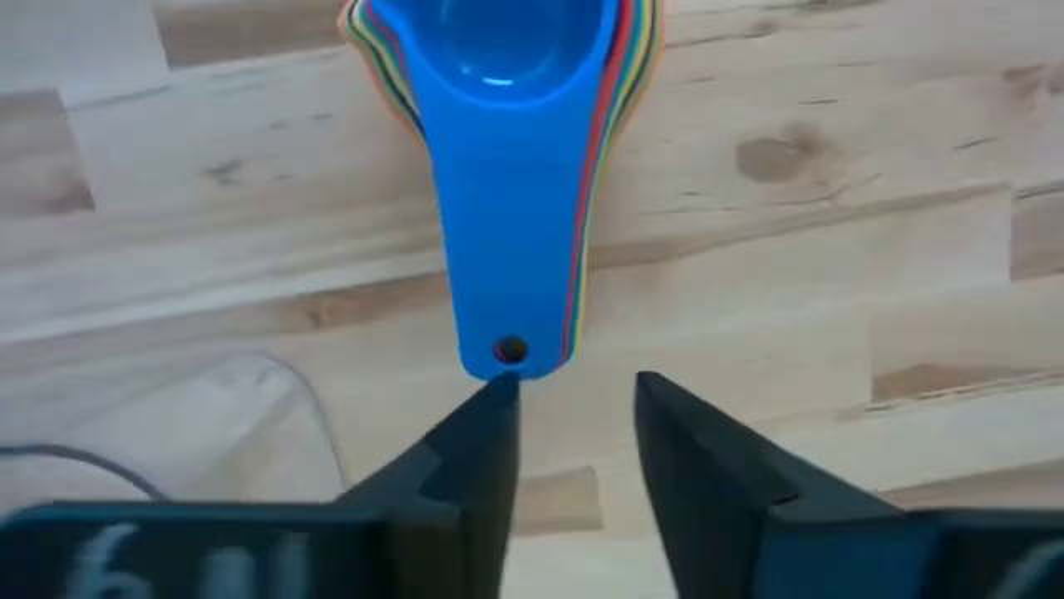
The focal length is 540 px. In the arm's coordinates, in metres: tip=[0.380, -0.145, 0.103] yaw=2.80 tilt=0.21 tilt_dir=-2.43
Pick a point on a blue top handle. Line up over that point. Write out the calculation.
Blue top handle: at (507, 75)
Where the gripper would land: (554, 341)
Gap right in the picture ≈ -0.013 m
Gap up in the picture ≈ 0.072 m
Picture right, in the arm's axes = (cos(yaw), sin(yaw)) = (cos(2.80), sin(2.80)) = (-0.942, 0.335)
Picture up, in the arm's axes = (-sin(yaw), cos(yaw)) = (-0.335, -0.942)
Move = gap right · picture right + gap up · picture up = -0.013 · (-0.942, 0.335) + 0.072 · (-0.335, -0.942) = (-0.012, -0.072) m
New position = tip + move = (0.380, -0.145) + (-0.012, -0.072) = (0.368, -0.217) m
Distance to move = √((-0.012)² + (-0.072)²) = 0.073 m
Lined up before moving (within 0.02 m)? 0.073 ≥ 0.02, so no
